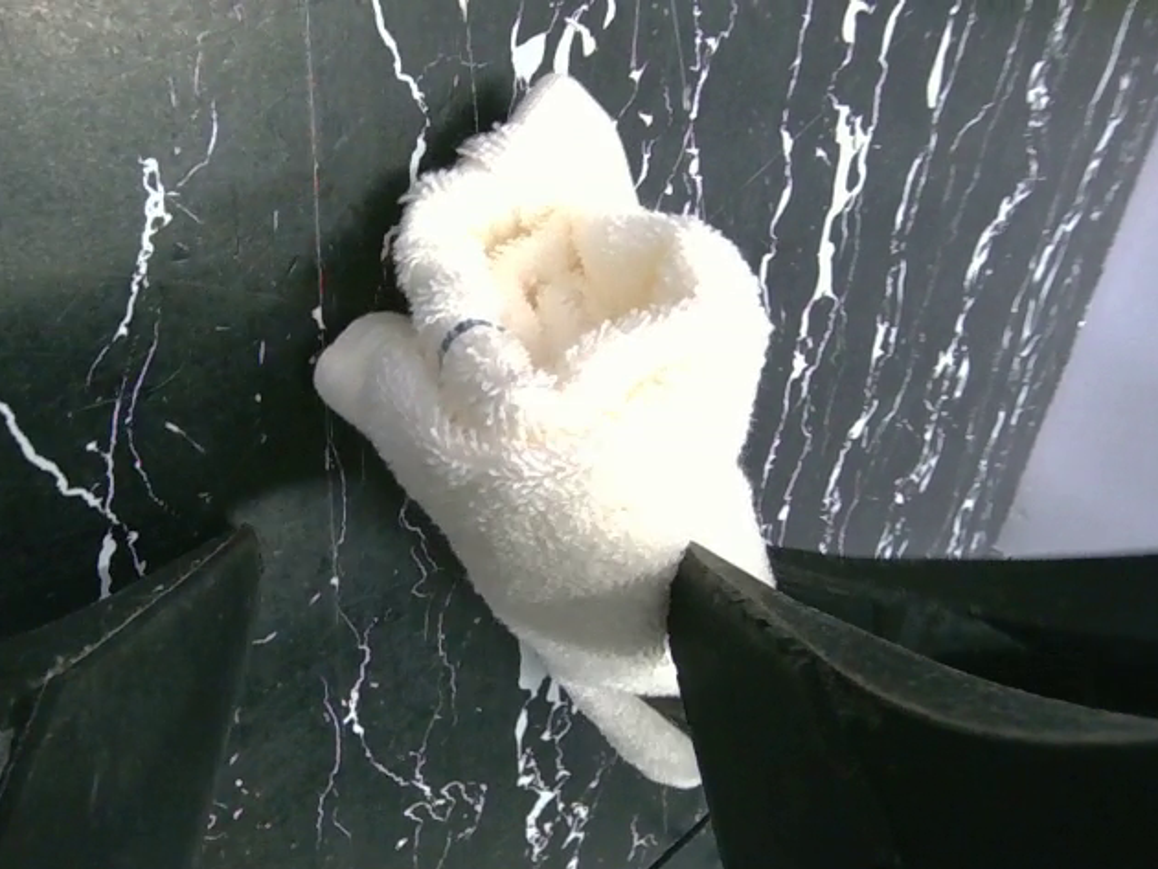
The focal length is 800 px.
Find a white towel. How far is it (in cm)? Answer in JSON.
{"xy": [548, 399], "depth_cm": 11.9}
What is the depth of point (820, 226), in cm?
25.4
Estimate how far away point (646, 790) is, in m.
0.33
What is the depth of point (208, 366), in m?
0.14
